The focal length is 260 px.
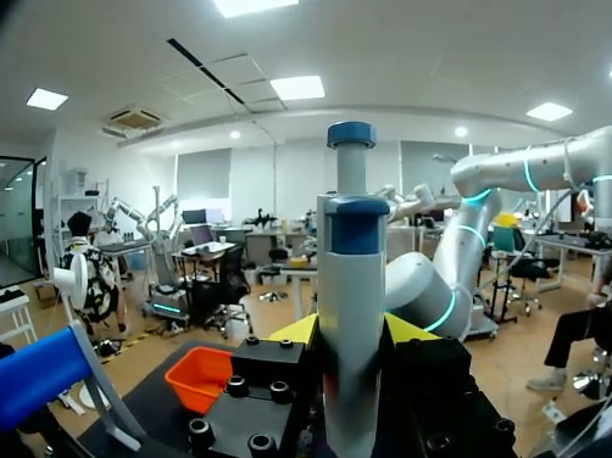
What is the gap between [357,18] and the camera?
4.925 ft

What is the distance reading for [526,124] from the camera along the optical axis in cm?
290.0

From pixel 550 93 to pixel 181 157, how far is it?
6938 millimetres

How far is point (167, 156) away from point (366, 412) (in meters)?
6.732

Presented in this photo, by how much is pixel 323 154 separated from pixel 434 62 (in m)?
3.077

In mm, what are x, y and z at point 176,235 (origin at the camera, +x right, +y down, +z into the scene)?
(-1633, 94, 2952)

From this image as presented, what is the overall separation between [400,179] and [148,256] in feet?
16.151

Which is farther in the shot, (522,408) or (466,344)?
(466,344)

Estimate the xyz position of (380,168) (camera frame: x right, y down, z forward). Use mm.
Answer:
(1469, -1201, 4886)

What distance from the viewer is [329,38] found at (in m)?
1.806

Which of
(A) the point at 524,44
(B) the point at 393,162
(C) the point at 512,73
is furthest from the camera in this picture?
(B) the point at 393,162

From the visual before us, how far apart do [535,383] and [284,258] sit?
297.2 cm

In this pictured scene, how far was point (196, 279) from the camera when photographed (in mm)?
2413

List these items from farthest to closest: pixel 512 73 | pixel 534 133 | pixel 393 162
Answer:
pixel 393 162 > pixel 534 133 > pixel 512 73

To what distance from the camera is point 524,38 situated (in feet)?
3.620

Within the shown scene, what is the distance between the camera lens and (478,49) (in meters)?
1.535

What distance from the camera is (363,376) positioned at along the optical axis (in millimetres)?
80

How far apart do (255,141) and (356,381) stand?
523.9 centimetres

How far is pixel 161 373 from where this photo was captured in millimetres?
531

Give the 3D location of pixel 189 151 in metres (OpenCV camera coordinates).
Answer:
(-2.685, -1.687, 5.258)

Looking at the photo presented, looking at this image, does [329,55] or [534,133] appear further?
[534,133]

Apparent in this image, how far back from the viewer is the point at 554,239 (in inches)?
81.08
